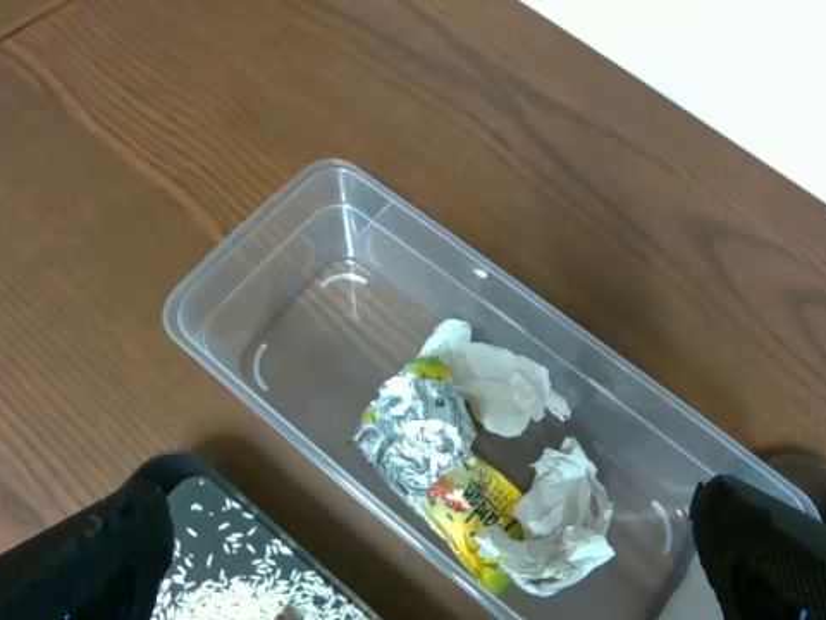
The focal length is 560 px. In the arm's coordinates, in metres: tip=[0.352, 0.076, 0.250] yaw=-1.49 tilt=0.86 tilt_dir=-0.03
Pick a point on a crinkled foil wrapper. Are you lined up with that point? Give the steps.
Crinkled foil wrapper: at (415, 438)
Where the gripper would land if it went straight down: (371, 535)
Offset right in the image ≈ 0.021 m
Offset up in the image ≈ 0.050 m
Image right, in the arm's axes = (cos(yaw), sin(yaw)) = (cos(-1.49), sin(-1.49)) = (0.081, -0.997)
Image up, in the arm's axes = (-sin(yaw), cos(yaw)) = (0.997, 0.081)
Move = offset right × image right + offset up × image up = 0.021 × (0.081, -0.997) + 0.050 × (0.997, 0.081) = (0.052, -0.017) m
Goal = tip + move = (0.352, 0.076) + (0.052, -0.017) = (0.404, 0.059) m
Length of the move = √(0.052² + (-0.017)²) = 0.055 m
Lined up (within 0.02 m)? 0.055 ≥ 0.02, so no
